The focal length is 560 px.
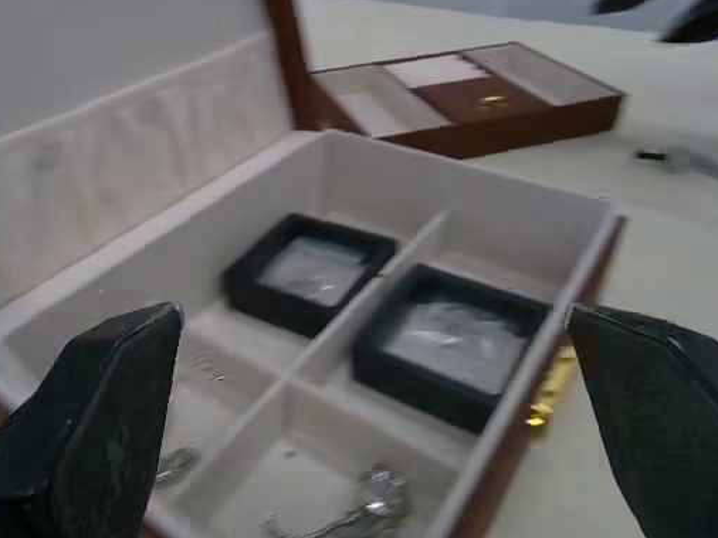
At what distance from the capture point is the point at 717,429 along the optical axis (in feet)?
0.22

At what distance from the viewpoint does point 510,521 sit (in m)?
0.20

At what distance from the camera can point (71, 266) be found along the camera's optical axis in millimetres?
230

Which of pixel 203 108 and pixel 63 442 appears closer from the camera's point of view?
pixel 63 442

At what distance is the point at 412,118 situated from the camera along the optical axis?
17.75 inches

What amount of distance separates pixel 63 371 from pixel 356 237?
0.764ft

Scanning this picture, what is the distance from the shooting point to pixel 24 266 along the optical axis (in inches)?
8.37

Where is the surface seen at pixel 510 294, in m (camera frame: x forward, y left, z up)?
(0.262, -0.069, -0.012)

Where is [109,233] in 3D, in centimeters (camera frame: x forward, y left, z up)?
(24.2, 11.1, 1.6)

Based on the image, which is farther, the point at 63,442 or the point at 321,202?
the point at 321,202

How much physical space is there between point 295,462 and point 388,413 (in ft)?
0.14

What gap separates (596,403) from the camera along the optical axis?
9.2 cm

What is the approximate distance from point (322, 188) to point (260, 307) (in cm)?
9.4

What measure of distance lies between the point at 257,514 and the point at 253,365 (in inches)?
2.16

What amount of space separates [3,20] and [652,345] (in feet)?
0.74

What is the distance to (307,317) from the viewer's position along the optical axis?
25.7 centimetres

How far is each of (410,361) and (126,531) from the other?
165 mm

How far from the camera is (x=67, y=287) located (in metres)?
0.22

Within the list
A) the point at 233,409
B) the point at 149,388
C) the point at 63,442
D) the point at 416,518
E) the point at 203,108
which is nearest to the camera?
the point at 63,442

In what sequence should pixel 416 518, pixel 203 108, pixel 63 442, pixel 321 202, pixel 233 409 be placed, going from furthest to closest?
pixel 321 202, pixel 203 108, pixel 233 409, pixel 416 518, pixel 63 442

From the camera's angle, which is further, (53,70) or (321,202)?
(321,202)

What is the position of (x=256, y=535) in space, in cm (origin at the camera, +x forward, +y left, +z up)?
(18.8, 3.5, -9.0)

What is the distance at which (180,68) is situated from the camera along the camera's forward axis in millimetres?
260
